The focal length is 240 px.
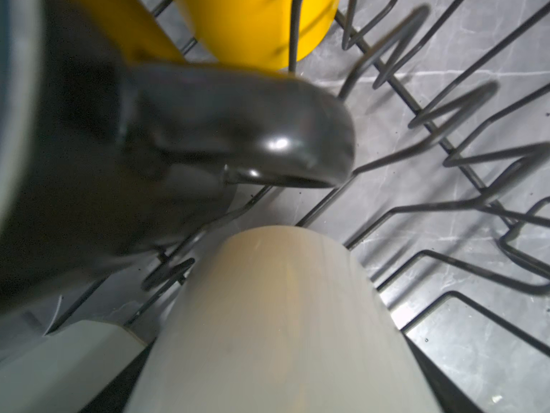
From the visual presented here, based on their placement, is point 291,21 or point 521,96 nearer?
point 291,21

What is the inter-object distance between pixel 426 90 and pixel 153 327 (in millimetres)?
214

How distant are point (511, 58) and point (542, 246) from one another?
0.351 ft

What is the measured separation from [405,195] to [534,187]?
0.08 m

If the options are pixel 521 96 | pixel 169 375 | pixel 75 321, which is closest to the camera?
pixel 169 375

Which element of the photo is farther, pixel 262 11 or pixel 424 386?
pixel 262 11

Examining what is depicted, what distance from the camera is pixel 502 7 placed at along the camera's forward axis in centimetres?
13.6

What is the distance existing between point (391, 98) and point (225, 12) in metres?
0.10

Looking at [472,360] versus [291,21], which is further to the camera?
[472,360]

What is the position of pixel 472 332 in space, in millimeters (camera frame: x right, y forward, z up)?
(124, 144, -73)

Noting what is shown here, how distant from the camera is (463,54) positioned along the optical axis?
0.14 metres

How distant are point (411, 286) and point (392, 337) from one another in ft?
0.30

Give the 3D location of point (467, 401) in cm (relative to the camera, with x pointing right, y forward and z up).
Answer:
(5.0, 5.9, -4.7)

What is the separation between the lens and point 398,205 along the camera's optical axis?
14.2 centimetres

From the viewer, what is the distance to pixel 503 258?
14.1 cm

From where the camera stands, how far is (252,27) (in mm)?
91

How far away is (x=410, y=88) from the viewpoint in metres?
0.14

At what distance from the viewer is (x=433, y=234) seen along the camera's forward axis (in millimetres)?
142

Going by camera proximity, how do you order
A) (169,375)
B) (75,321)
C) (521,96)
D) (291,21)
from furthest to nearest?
(75,321), (521,96), (291,21), (169,375)

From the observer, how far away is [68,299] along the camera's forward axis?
0.16m

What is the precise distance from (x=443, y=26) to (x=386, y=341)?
6.55 inches

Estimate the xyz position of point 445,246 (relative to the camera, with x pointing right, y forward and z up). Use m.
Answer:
(0.104, 0.142, -0.023)

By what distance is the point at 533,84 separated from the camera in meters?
0.14
